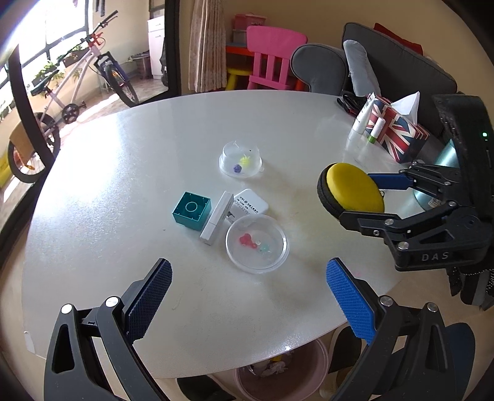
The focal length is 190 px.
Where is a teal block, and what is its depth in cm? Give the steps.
Position in the image: (191, 210)
Endpoints: (185, 226), (199, 195)
Size in the image = sqrt((199 - 185)^2 + (226 - 195)^2) = 34 px
Real size ≈ 3.7 cm
Distance = focal length * real size / size in the image = 190 * 3.7 / 34 = 20.7 cm
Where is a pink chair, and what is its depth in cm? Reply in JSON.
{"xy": [272, 59], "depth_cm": 86.0}
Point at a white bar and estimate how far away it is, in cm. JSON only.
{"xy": [217, 217], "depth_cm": 18.7}
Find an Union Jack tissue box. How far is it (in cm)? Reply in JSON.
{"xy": [398, 130], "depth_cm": 30.5}
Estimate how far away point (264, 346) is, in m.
0.14
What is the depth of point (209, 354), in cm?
13.2
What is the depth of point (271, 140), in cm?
31.2
